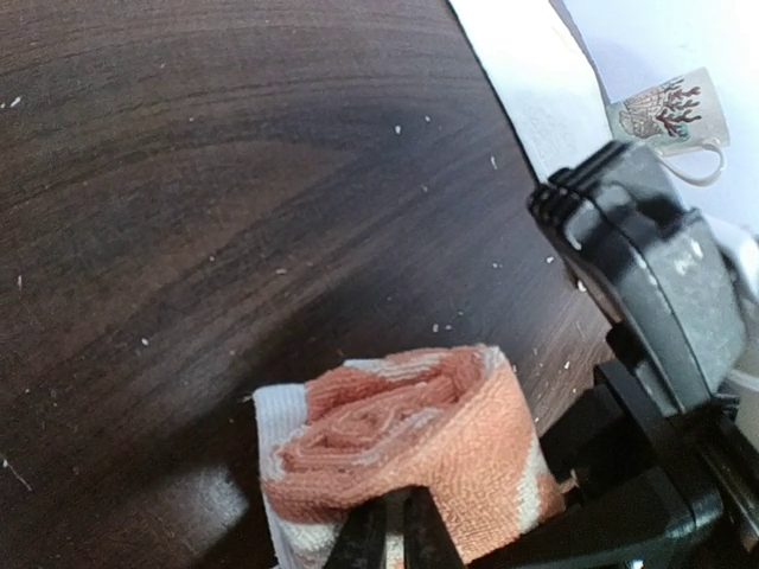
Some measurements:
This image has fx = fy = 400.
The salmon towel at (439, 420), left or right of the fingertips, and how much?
Maybe 0.010 metres right.
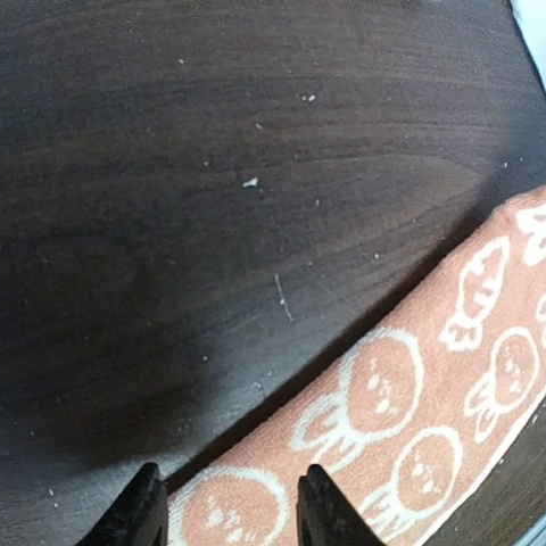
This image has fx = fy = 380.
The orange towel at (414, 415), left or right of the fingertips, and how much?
Maybe 0.080 metres right.
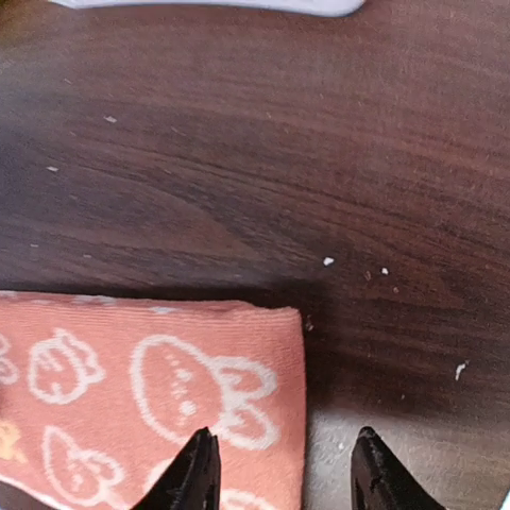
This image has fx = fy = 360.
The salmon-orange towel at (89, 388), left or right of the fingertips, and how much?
Maybe 0.090 metres left.
